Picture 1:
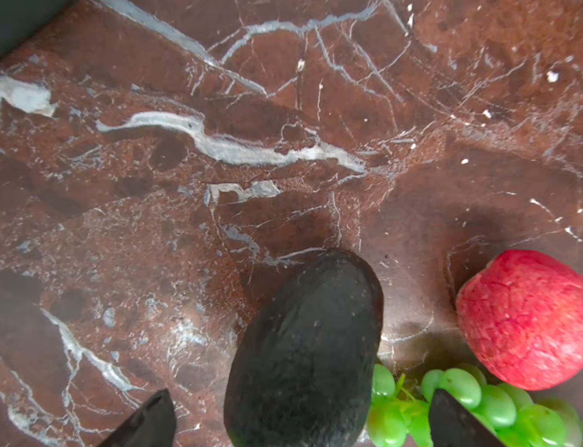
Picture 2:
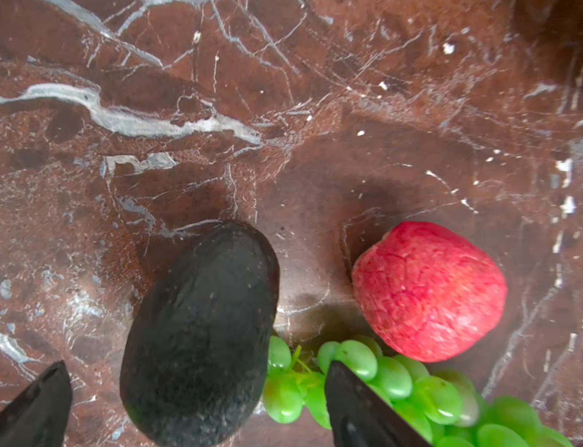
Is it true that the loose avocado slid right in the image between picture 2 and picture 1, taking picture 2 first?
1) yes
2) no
1) yes
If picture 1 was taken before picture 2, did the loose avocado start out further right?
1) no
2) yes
2) yes
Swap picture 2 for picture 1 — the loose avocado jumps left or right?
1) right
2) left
1) right
